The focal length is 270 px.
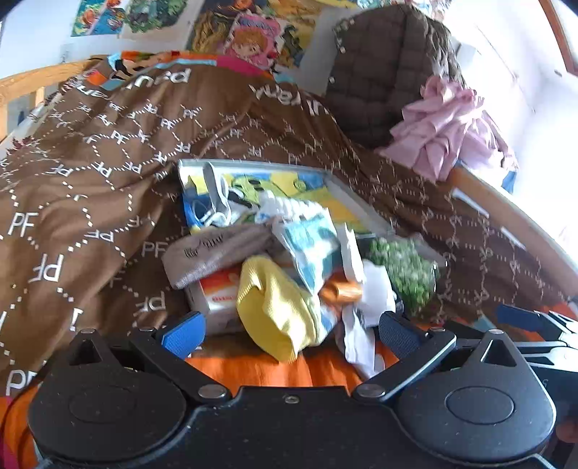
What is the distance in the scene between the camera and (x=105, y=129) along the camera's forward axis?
1.160 ft

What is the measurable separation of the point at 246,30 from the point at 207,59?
1.366ft

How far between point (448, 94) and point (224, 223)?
773 millimetres

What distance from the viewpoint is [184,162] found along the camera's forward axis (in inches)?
17.81

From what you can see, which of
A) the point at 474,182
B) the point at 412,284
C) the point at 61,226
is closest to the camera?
the point at 61,226

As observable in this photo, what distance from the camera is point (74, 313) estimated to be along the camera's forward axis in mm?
156

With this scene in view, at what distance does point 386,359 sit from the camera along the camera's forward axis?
297 millimetres

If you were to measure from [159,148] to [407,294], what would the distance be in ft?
1.675

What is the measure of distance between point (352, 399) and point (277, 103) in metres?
0.784

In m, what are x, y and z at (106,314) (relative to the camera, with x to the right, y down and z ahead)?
(-0.166, 0.058, 0.193)

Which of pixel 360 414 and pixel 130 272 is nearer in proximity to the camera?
pixel 360 414

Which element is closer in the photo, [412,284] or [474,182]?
[412,284]

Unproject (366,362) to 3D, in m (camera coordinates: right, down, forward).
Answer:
(0.085, 0.130, 0.283)

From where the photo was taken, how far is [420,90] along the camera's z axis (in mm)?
695

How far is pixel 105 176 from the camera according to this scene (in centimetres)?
30.6

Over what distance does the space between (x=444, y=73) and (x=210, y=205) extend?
988 mm

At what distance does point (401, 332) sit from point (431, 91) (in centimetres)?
85.4

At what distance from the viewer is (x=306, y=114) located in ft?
2.362

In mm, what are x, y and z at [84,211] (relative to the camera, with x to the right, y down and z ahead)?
(-225, -41, 226)

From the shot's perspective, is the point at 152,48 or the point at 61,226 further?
the point at 152,48

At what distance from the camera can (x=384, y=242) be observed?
429mm

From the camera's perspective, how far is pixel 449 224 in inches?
20.68

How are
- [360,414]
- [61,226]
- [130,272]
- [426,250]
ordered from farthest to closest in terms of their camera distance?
[426,250] > [130,272] > [61,226] > [360,414]
